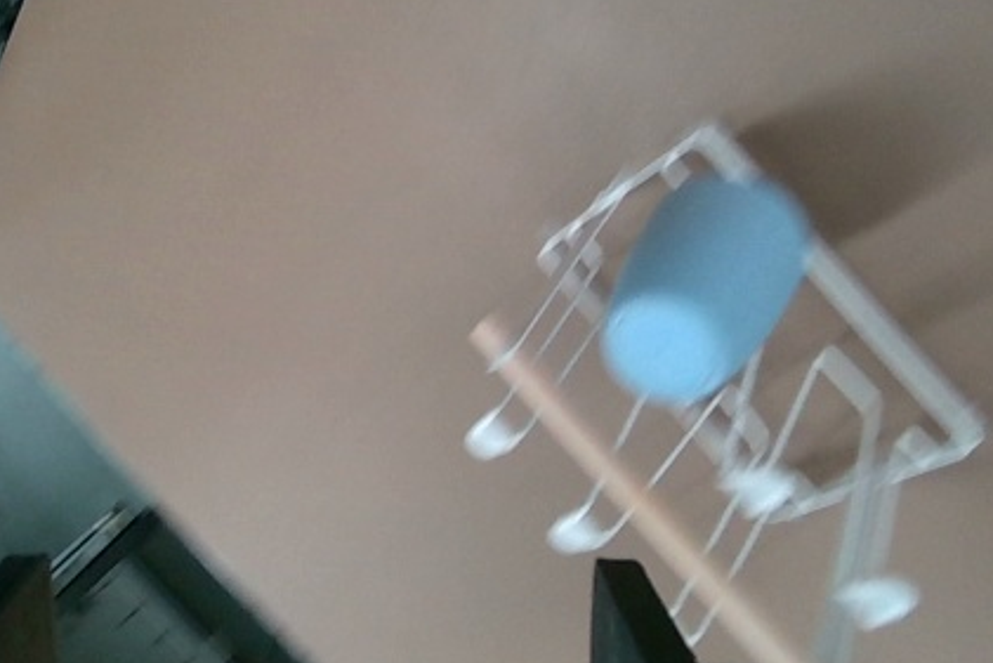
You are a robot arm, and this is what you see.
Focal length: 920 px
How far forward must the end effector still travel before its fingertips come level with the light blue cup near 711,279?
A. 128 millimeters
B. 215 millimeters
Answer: B.
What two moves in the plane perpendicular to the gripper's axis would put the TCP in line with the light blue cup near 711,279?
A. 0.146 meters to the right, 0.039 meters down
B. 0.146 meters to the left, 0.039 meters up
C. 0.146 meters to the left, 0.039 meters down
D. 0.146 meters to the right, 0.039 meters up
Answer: D.
